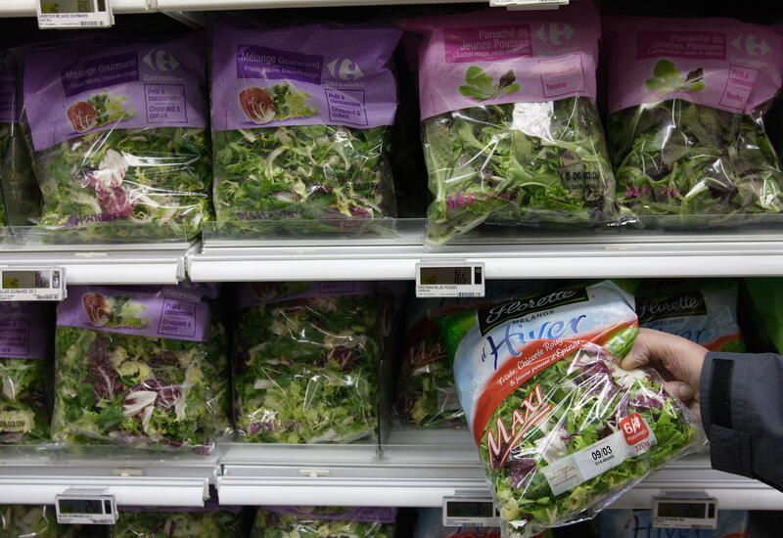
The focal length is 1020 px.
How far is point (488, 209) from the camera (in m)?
1.172
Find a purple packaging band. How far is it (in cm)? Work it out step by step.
Location: (301, 73)
Endpoints: (213, 75), (393, 75)
Apparent span = 393 - 213 = 180 px
True span ≈ 21.6 cm
Distance = focal length · true span / apparent span = 1020 · 21.6 / 180 = 122.4 cm
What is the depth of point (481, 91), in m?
1.180
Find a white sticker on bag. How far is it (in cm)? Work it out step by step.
Location: (601, 455)
Endpoints: (549, 483), (650, 427)
Apparent span = √((650 - 549)² + (483 - 427)²) = 115 px
True span ≈ 12.6 cm
Distance = focal length · true span / apparent span = 1020 · 12.6 / 115 = 111.8 cm
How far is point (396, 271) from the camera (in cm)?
118.0
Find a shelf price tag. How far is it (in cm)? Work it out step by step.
Location: (685, 511)
Endpoints: (653, 510), (716, 511)
Apparent span = √((716 - 653)² + (511 - 510)²) = 63 px
True span ≈ 7.8 cm
Distance = focal length · true span / apparent span = 1020 · 7.8 / 63 = 126.3 cm
